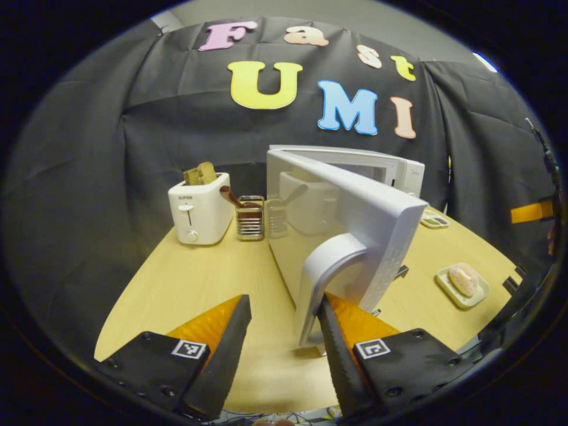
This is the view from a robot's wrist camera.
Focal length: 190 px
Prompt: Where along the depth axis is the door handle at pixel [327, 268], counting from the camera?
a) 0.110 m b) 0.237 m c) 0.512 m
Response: a) 0.110 m

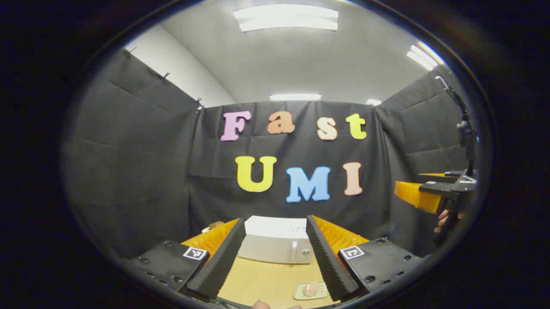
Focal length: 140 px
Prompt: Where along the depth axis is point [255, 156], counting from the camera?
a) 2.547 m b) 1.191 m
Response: b) 1.191 m

